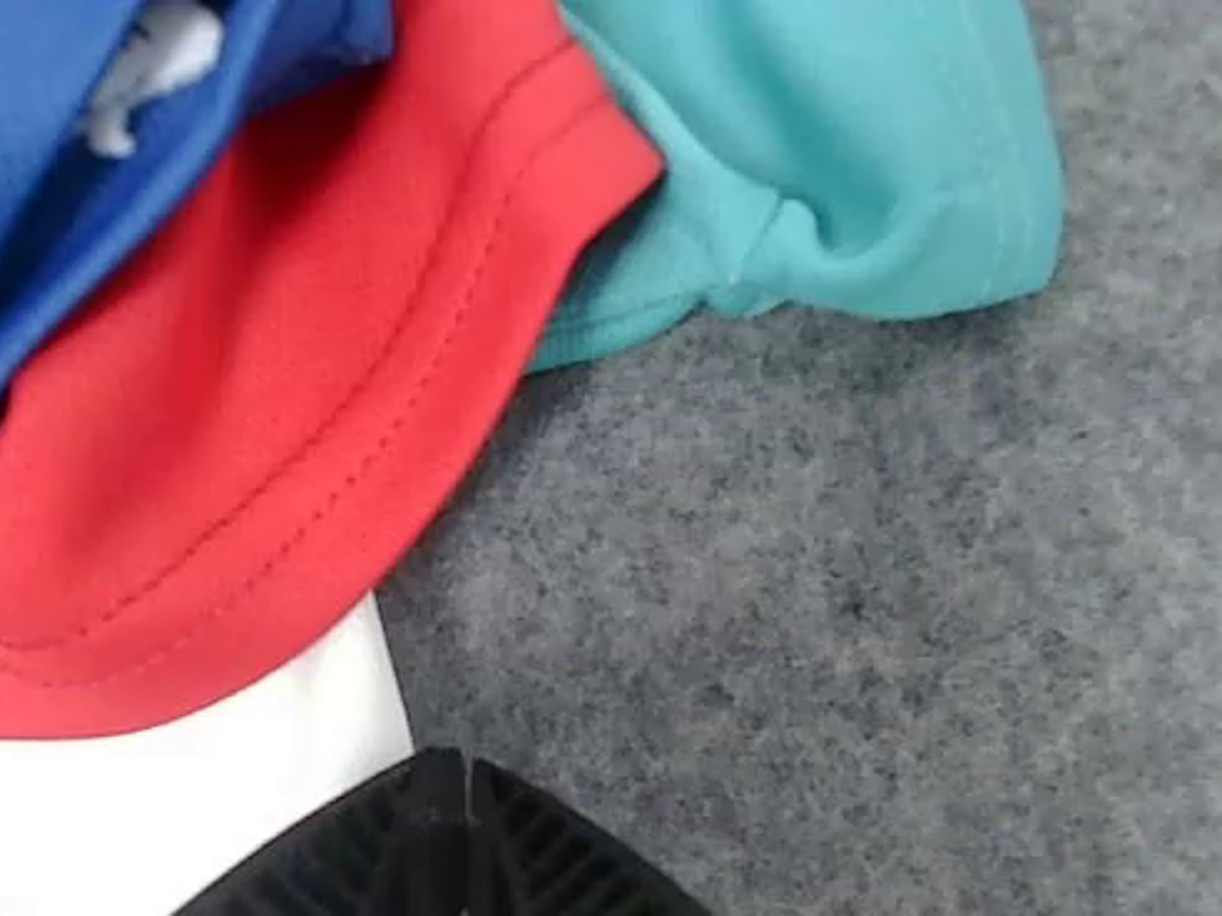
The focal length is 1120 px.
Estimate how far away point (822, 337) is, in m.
0.141
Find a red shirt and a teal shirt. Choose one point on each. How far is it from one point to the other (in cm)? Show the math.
Red shirt: pixel (225, 449), depth ≈ 12.6 cm
Teal shirt: pixel (859, 150), depth ≈ 12.3 cm
Difference in the image plane ≈ 7.7 cm
Depth difference = 12.6 - 12.3 = 0.3 cm
Distance = √(difference in the image plane² + depth difference²) = √(7.7² + 0.3²) = 7.7 cm
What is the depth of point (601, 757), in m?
0.137
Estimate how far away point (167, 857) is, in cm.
13.7
